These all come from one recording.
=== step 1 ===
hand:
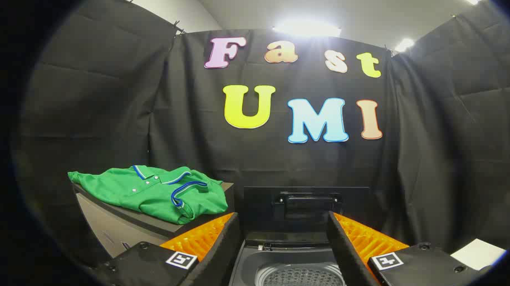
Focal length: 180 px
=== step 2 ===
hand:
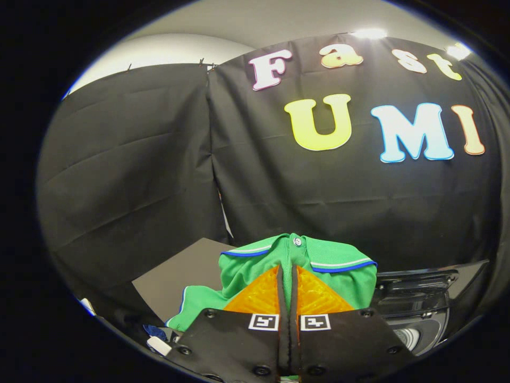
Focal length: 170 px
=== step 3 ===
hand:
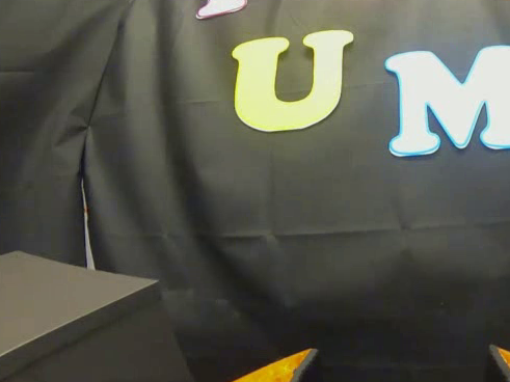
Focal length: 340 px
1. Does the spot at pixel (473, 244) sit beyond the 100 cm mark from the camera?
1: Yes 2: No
2
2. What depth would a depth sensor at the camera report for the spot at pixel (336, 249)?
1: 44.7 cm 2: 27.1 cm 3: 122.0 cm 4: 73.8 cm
4
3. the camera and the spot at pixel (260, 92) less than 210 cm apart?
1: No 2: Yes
2
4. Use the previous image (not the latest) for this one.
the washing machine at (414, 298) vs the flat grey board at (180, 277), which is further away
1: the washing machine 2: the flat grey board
2
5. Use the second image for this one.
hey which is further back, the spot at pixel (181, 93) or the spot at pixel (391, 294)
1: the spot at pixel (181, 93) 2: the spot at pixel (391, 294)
1
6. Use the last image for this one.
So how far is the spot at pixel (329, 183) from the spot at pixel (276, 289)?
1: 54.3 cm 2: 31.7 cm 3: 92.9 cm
2
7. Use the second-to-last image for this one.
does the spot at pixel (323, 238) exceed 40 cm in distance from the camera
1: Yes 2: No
1
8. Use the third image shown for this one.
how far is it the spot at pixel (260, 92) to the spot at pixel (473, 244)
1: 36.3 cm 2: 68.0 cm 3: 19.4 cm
2
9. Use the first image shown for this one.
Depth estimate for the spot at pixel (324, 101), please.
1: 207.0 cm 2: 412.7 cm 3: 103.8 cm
3
